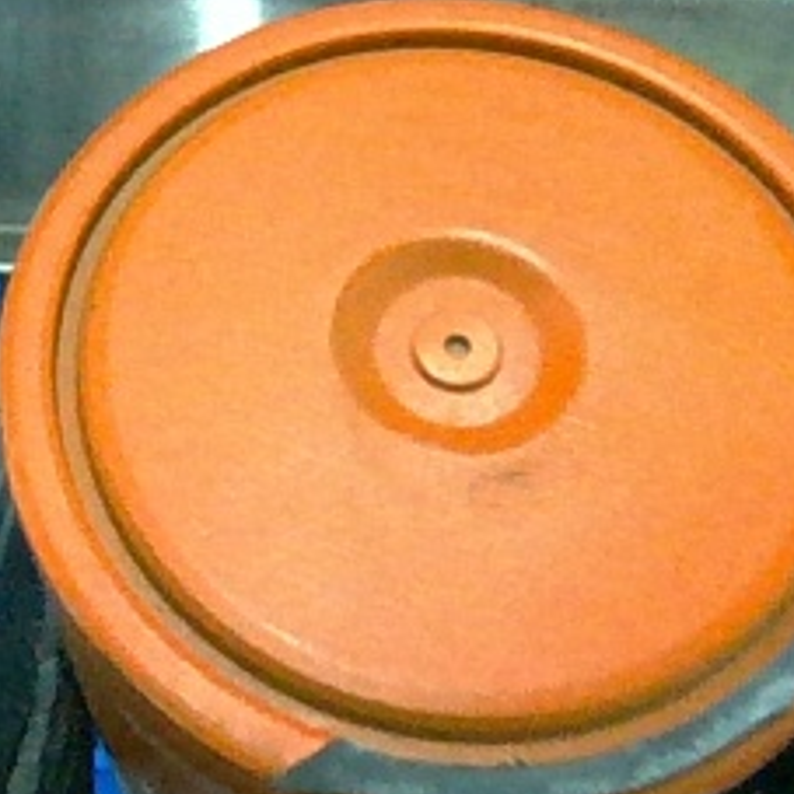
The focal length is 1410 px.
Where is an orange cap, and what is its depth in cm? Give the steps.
Position in the image: (473, 383)
Edge pixels: (447, 1), (489, 759)
Size in pixels = √((489 - 447)² + (759 - 1)²) = 759 px
Physical size ≈ 3.7 cm
Depth = focal length · physical size / size in pixels = 1410 · 3.7 / 759 = 6.9 cm
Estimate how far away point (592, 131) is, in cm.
7.1
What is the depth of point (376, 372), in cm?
6.7
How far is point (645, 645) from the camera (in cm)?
6.1
